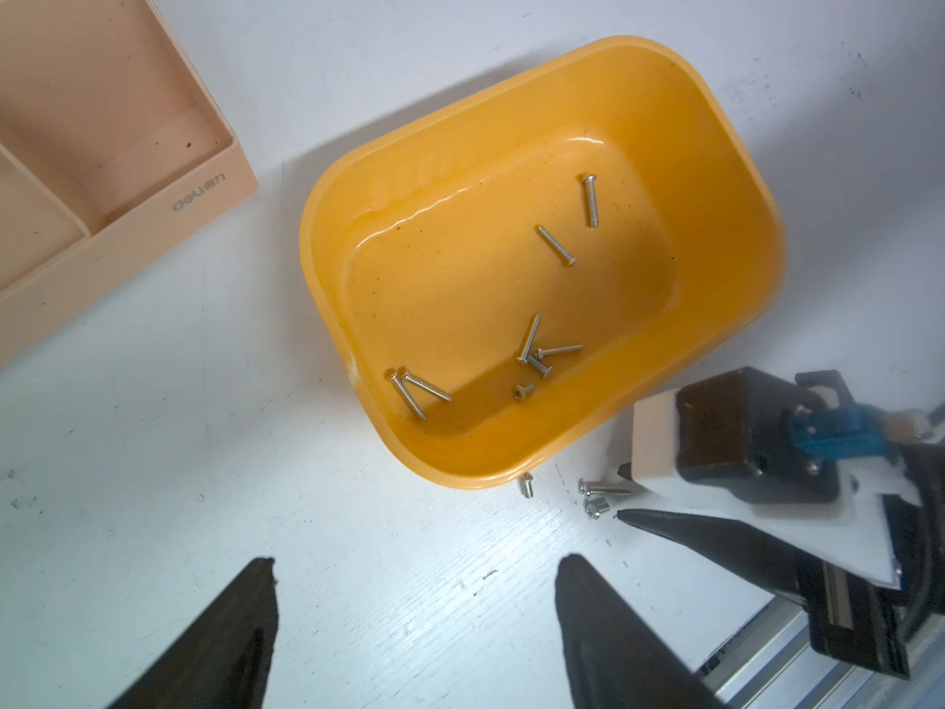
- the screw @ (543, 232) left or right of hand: Right.
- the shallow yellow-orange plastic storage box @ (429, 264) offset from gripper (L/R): 0.2 inches to the right.
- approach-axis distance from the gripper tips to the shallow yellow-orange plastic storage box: 7.4 inches.
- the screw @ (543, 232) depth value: 10.4 inches.
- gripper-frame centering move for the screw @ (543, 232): 3.2 inches to the right, then 1.3 inches up.
